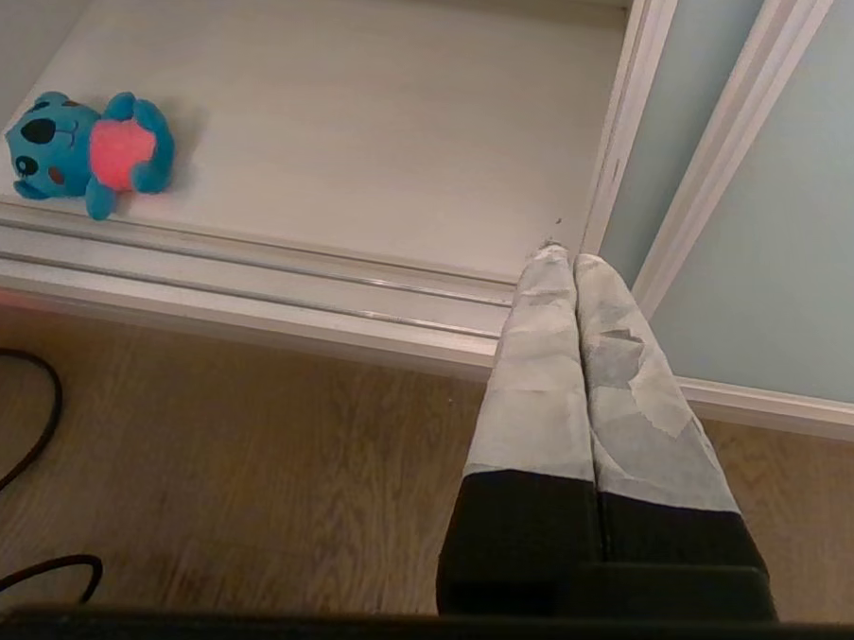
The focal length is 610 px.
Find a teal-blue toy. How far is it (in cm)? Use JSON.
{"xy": [91, 155], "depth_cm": 68.9}
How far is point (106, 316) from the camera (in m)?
0.755
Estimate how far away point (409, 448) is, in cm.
71.9
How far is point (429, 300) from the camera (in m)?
0.718
